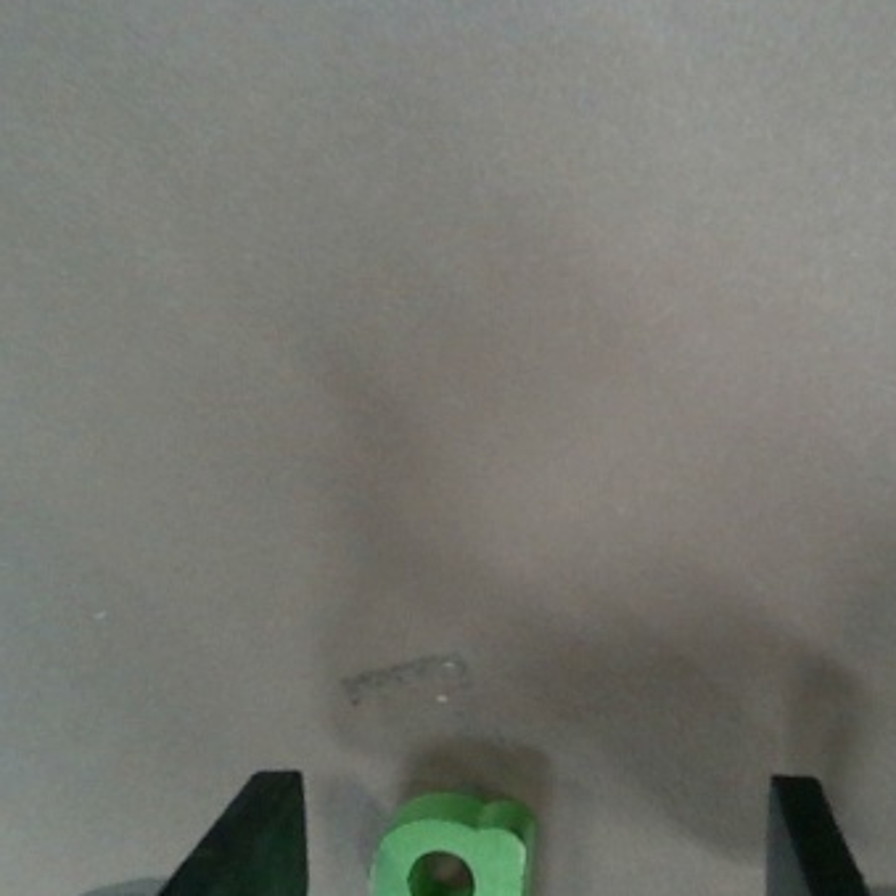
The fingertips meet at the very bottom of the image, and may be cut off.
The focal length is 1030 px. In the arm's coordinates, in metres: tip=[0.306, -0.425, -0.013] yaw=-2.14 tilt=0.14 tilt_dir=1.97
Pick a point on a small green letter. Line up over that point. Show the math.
Small green letter: at (450, 868)
Where the gripper would land: (533, 855)
Error right in the picture ≈ -0.013 m
Error up in the picture ≈ -0.001 m
Picture right, in the arm's axes = (cos(yaw), sin(yaw)) = (cos(-2.14), sin(-2.14)) = (-0.539, -0.842)
Picture up, in the arm's axes = (-sin(yaw), cos(yaw)) = (0.842, -0.539)
Move = error right × picture right + error up × picture up = -0.013 × (-0.539, -0.842) + (-0.001) × (0.842, -0.539) = (0.006, 0.011) m
Target = tip + move = (0.306, -0.425) + (0.006, 0.011) = (0.312, -0.414) m
Length of the move = √(0.006² + 0.011²) = 0.013 m
Lined up already (within 0.02 m)? 0.013 < 0.02, so yes
